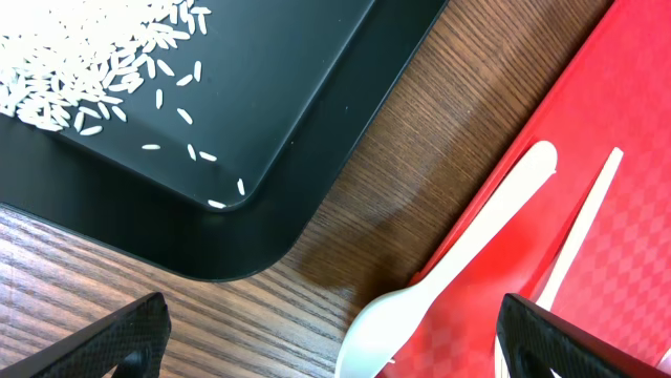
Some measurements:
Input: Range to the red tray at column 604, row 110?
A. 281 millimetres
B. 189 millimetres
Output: B
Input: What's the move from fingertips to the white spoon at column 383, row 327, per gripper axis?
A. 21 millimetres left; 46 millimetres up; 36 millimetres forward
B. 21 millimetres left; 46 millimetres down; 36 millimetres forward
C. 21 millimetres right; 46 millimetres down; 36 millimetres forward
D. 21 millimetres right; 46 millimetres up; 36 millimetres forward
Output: C
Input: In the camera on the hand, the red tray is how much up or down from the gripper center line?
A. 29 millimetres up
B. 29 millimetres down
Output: A
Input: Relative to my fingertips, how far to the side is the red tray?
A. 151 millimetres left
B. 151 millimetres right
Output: B
